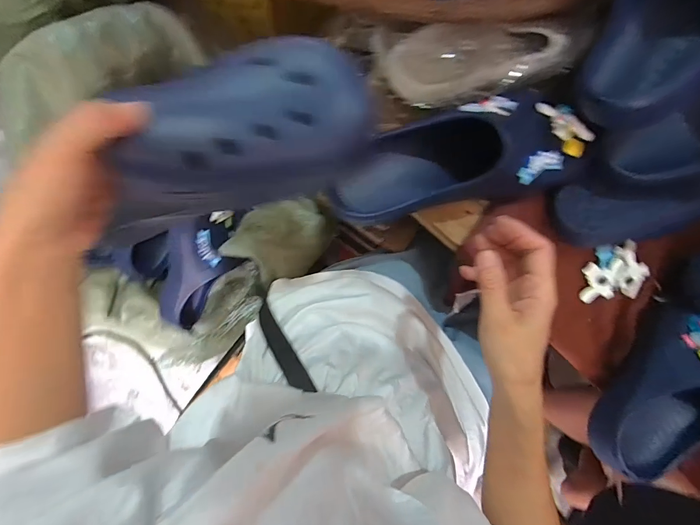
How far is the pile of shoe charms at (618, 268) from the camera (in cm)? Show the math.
Edge pixels: (581, 271), (649, 271)
Physical span ≈ 8.4 cm
Span in pixels = 649 - 581 = 68 px
Focal length ≈ 360 px
Distance = focal length · physical span / span in pixels = 360 · 8.4 / 68 = 44.5 cm
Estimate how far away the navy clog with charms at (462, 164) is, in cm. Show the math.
Edge pixels: (330, 198), (586, 126)
Physical span ≈ 28.6 cm
Span in pixels = √((586 - 330)² + (198 - 126)²) = 266 px
Distance = focal length · physical span / span in pixels = 360 · 28.6 / 266 = 38.7 cm
